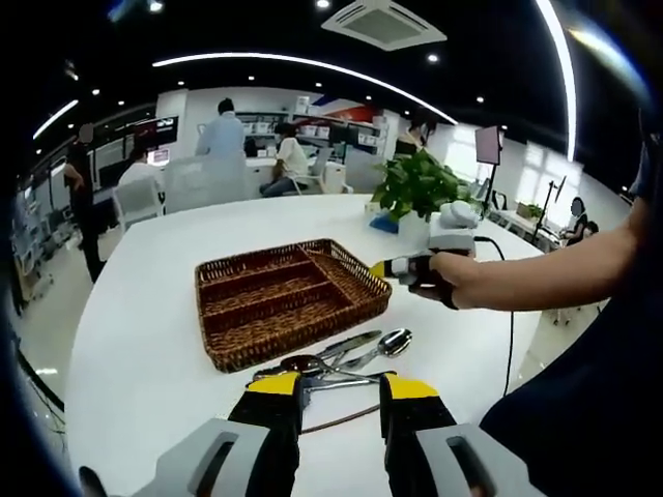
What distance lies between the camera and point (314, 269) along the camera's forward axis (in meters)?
0.47

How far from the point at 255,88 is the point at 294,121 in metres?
1.35

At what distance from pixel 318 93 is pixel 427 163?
5158 mm

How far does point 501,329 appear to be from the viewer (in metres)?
0.41

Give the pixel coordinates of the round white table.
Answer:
[145,342]

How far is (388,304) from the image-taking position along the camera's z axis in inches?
18.04

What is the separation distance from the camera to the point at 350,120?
14.953 ft

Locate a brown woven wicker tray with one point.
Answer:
(243,271)

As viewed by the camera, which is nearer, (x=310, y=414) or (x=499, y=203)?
(x=310, y=414)

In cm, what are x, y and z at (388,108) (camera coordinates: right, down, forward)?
(121.8, -424.5, 463.3)

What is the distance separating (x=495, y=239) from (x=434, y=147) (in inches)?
201.39

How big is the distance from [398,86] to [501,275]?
5034 millimetres

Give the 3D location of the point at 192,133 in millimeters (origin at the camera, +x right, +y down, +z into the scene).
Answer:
(-3409, -3018, 3342)

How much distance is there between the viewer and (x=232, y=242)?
0.60 metres

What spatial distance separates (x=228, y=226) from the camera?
70.0cm

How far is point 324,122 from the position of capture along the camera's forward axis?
13.951 ft

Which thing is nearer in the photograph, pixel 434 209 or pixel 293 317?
pixel 293 317

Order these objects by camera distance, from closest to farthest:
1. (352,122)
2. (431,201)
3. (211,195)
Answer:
(431,201), (211,195), (352,122)

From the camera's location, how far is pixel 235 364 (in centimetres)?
26.5
